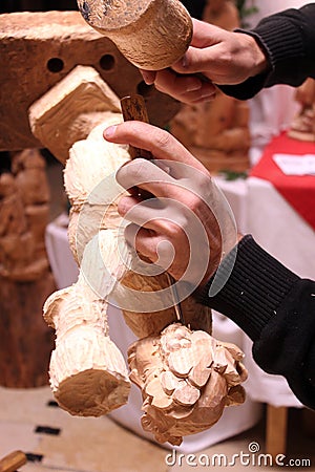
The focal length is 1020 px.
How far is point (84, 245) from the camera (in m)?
0.952
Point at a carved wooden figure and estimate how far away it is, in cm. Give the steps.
Position in the image: (114, 278)
Edges: (51, 89), (171, 442)
Span in the image = sqrt((171 - 51)**2 + (442 - 89)**2) = 373 px
True span ~ 32.4 cm
Distance from the camera = focal length * true span / span in the image = 1020 * 32.4 / 373 = 88.6 cm
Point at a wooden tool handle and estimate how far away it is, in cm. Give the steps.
Position in the image: (138, 114)
Edges: (132, 95), (143, 158)
Span in the image = sqrt((143 - 132)**2 + (158 - 95)**2) = 64 px
True span ~ 5.8 cm
Distance from the camera = focal length * true span / span in the image = 1020 * 5.8 / 64 = 92.4 cm
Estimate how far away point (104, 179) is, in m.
0.977
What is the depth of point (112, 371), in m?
0.818
